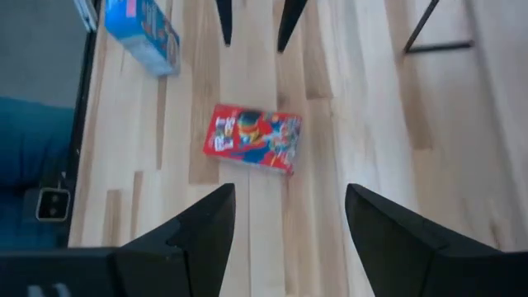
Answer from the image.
The box @ (252,137) appears at a camera distance of 13.6 in.
The physical width of the box @ (252,137) comes out to 2.8 in.
Judging from the image, the box @ (252,137) is about 4.7 in long.
